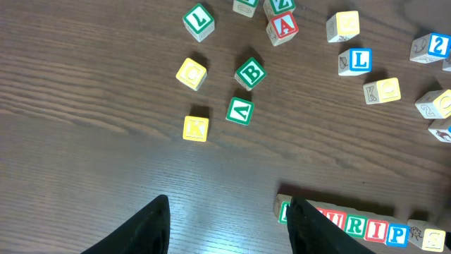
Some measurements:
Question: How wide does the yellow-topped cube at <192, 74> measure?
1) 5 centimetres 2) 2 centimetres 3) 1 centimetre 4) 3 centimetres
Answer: 4) 3 centimetres

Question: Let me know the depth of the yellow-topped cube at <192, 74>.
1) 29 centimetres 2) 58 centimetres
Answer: 1) 29 centimetres

